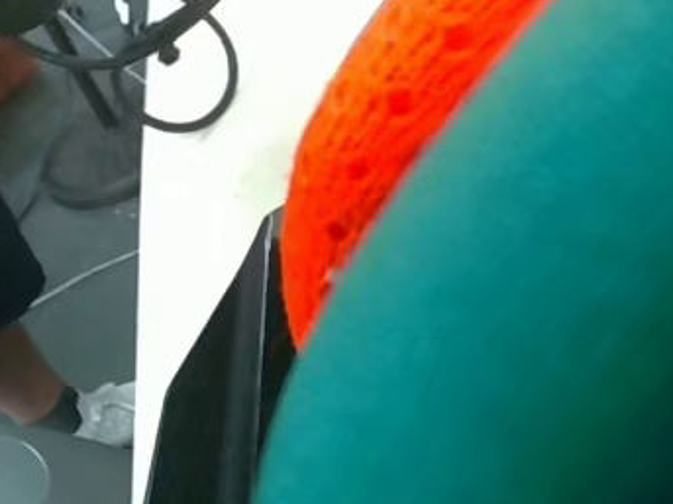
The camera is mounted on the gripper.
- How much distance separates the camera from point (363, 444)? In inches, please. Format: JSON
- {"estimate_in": 2.3}
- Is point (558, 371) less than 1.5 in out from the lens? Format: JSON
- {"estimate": false}
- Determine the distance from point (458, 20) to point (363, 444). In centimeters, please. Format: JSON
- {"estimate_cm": 3.3}
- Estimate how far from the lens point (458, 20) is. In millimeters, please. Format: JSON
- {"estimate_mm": 60}
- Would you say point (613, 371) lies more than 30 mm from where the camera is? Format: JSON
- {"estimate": true}
